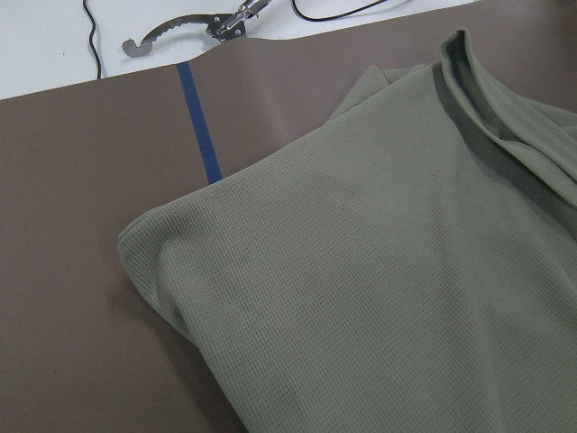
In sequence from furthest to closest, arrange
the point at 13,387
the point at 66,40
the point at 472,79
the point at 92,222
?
1. the point at 66,40
2. the point at 472,79
3. the point at 92,222
4. the point at 13,387

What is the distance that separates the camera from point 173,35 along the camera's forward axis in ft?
1.723

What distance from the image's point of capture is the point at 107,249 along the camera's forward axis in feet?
0.886

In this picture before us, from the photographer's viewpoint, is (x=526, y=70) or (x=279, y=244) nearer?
(x=279, y=244)

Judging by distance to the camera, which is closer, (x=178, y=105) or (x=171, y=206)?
(x=171, y=206)

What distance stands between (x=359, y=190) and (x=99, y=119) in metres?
0.206

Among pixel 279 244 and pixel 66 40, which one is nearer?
pixel 279 244

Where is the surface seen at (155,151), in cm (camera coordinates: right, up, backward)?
(-9.8, 5.0, -30.9)

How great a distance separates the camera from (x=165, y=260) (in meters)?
0.263

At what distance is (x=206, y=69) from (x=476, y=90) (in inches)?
8.60

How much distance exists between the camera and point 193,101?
0.333 m

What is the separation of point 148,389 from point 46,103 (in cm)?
24.1

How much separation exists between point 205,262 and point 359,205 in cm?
11.0

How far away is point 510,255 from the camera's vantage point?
26.9 centimetres

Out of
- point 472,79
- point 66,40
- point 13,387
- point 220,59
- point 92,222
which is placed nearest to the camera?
point 13,387

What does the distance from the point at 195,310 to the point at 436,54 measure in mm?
293

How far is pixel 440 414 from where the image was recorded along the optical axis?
0.734 ft

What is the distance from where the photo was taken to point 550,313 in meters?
0.250

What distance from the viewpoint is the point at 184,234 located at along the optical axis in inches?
10.50

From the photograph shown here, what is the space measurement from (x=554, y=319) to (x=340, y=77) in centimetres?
23.5

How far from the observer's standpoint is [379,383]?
0.231 meters

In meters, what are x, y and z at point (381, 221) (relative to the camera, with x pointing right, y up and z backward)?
(0.062, -0.002, -0.281)

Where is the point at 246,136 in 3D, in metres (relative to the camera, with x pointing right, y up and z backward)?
(-0.032, 0.062, -0.316)
